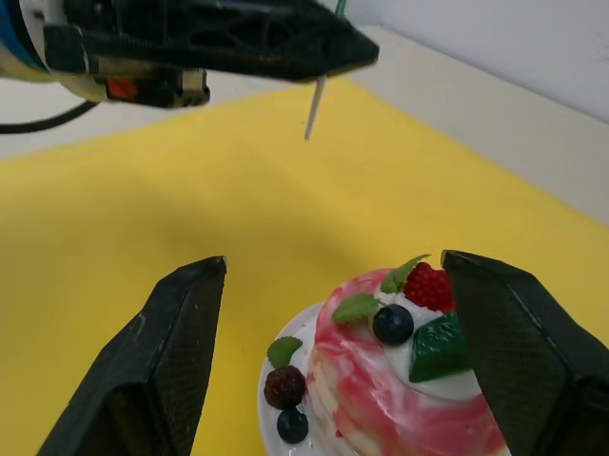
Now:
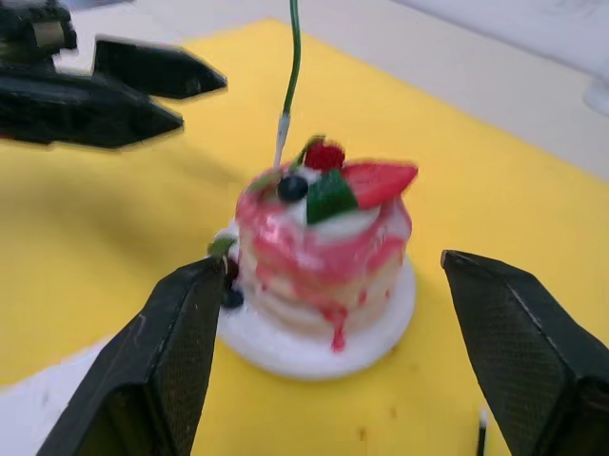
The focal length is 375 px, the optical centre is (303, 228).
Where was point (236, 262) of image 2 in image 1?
[302, 376]
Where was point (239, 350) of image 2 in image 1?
out of view
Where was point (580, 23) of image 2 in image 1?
out of view
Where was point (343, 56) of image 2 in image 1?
[414, 121]
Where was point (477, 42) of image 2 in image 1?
[557, 113]
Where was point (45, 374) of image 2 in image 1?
out of view
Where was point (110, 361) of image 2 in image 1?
on the gripper
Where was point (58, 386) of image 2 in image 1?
out of view
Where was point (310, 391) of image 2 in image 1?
out of view
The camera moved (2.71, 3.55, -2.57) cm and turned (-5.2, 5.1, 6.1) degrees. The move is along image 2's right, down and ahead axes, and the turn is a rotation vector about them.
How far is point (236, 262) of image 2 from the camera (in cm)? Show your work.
Same point in image 1: (302, 376)
Lens distortion: small
Without the rotation = (302, 376) rotated by (5.2, -5.1, -6.1) degrees = (283, 339)
Parallax in y = 339 - 262 = 77 px
Pixels from centre = 339 - 228 = 111 px
Depth = (focal length × move down - pixels from centre × move ahead) / parallax = (375 × 3.55 - 111 × (-2.57)) / 77 = (1331.25 - (-285.27)) / 77 = 1616.52 / 77 = 21.0 cm
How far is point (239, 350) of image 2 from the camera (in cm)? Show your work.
Same point in image 1: out of view, so can't triangulate
Estimated depth ≈ 18.8 cm
